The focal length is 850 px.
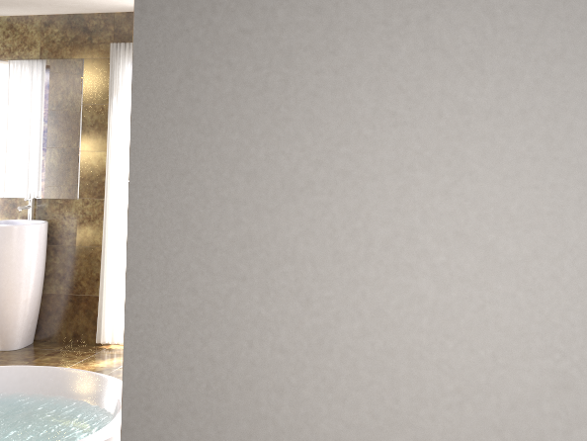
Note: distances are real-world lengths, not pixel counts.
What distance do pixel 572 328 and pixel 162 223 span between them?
108 centimetres

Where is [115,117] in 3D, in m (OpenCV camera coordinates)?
(-1.37, -0.79, 6.58)

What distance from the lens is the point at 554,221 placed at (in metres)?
2.10

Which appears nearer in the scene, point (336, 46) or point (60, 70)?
point (336, 46)

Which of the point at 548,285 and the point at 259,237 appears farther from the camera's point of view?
the point at 259,237

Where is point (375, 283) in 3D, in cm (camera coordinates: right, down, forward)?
(21, 15, 224)

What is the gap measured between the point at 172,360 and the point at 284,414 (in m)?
0.33

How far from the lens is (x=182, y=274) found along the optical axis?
2380 mm

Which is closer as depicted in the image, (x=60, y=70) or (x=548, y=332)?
(x=548, y=332)

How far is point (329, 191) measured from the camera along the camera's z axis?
7.38 feet

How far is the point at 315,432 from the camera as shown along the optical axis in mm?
2317

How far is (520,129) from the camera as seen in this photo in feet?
6.90

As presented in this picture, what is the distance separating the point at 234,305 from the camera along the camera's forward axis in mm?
2347

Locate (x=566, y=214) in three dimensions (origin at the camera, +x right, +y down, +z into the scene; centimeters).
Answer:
(66, -2, 209)

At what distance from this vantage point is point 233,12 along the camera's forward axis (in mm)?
2277

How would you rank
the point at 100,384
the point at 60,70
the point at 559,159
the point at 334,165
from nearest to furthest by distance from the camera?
1. the point at 559,159
2. the point at 334,165
3. the point at 100,384
4. the point at 60,70

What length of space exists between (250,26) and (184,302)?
754mm

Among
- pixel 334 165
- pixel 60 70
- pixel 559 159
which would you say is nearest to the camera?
pixel 559 159

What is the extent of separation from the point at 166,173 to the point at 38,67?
188 inches

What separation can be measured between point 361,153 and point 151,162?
0.59 m

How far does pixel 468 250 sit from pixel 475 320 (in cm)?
17

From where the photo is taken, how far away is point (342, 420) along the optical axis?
2.30 meters

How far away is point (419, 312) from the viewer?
2.21 metres
